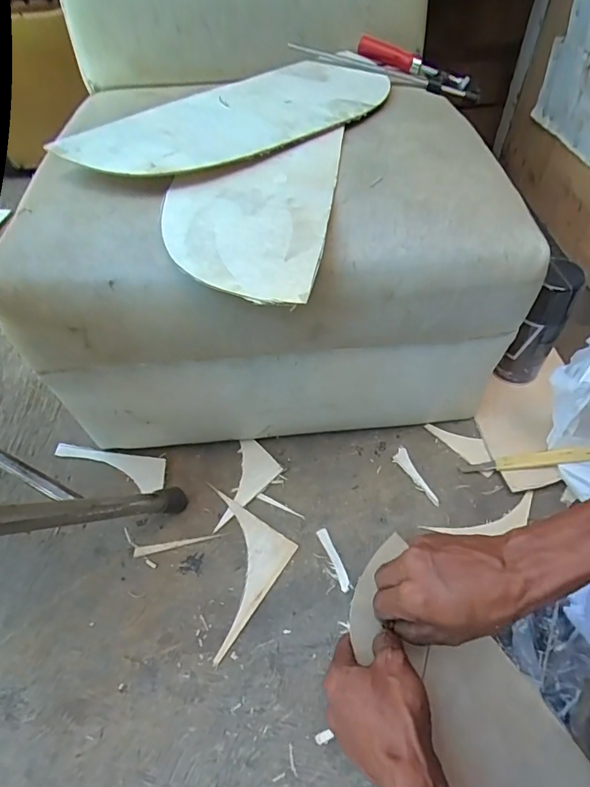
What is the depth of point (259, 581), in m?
0.511
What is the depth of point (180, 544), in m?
0.533
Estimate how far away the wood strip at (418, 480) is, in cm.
56.6
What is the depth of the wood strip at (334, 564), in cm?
51.0
